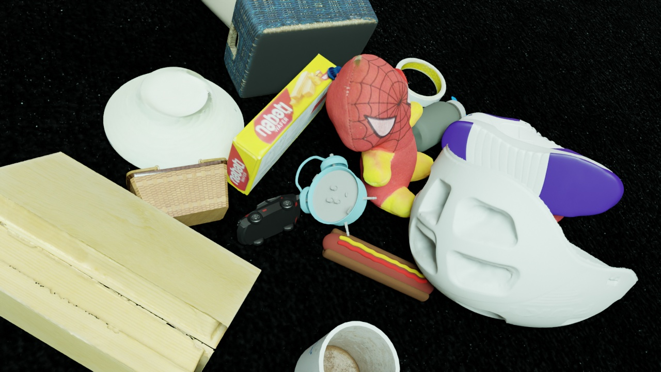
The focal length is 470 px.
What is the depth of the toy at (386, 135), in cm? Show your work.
Endpoints: (341, 66), (411, 207)
Real size ≈ 20.3 cm
Size in pixels = √((411 − 341)² + (207 − 66)²) = 157 px
Distance from the camera = focal length × real size / size in pixels = 470 × 20.3 / 157 = 60.8 cm
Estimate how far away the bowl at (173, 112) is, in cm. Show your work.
Endpoints: (103, 117), (243, 117)
Real size ≈ 18.0 cm
Size in pixels = 243 − 103 = 140 px
Distance from the camera = focal length × real size / size in pixels = 470 × 18.0 / 140 = 60.4 cm
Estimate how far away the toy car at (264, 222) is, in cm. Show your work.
Endpoints: (236, 235), (299, 205)
Real size ≈ 8.6 cm
Size in pixels = √((299 − 236)² + (235 − 205)²) = 70 px
Distance from the camera = focal length × real size / size in pixels = 470 × 8.6 / 70 = 57.7 cm
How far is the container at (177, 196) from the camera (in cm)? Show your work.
Endpoints: (128, 188), (227, 175)
Real size ≈ 11.7 cm
Size in pixels = √((227 − 128)² + (188 − 175)²) = 100 px
Distance from the camera = focal length × real size / size in pixels = 470 × 11.7 / 100 = 55.0 cm
